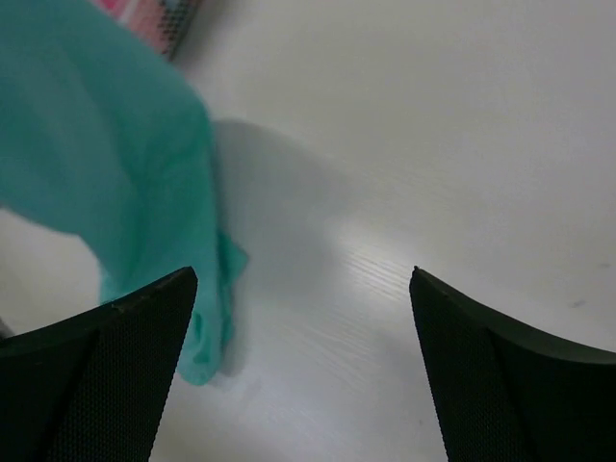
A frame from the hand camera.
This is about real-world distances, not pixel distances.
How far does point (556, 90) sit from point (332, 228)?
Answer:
0.240 meters
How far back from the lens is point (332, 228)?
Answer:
0.383 meters
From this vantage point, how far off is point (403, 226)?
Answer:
0.357 meters
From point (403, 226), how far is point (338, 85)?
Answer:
0.179 meters
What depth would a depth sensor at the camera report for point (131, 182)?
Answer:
0.385 meters
